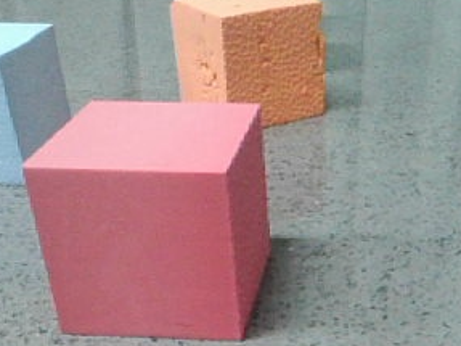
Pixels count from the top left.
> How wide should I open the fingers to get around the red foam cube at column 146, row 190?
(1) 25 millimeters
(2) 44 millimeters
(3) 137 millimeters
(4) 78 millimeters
4
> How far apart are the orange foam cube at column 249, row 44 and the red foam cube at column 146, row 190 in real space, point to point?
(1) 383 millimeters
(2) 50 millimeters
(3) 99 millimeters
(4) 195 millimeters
4
